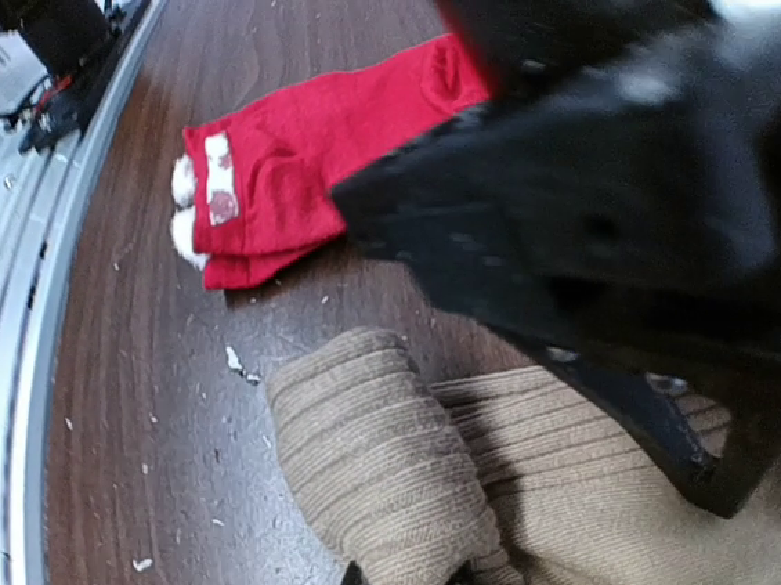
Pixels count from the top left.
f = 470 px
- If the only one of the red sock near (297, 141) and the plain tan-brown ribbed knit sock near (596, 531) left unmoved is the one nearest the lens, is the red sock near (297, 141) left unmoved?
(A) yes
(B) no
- (B) no
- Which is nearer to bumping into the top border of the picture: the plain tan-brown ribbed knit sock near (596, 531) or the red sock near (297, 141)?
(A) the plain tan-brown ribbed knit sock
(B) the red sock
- (B) the red sock
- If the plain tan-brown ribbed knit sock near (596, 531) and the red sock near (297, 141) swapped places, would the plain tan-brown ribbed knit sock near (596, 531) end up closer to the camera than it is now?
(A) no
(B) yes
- (A) no
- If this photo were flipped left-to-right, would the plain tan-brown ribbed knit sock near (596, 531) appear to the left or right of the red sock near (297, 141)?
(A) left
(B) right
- (A) left
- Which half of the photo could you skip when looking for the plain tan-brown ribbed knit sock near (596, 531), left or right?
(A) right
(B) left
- (B) left
